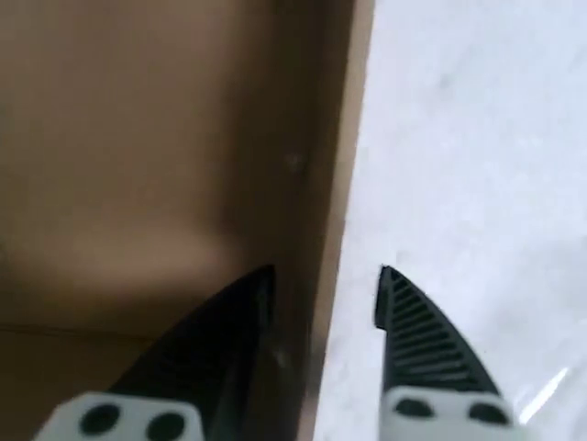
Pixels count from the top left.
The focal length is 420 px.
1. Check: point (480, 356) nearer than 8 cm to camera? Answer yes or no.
no
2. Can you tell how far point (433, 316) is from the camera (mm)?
103 mm
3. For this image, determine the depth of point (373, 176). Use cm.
15.2 cm
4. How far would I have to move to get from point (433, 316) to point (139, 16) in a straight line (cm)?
12.9 cm
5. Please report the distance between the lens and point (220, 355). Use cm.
9.4 cm
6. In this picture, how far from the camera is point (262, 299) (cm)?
12.1 cm
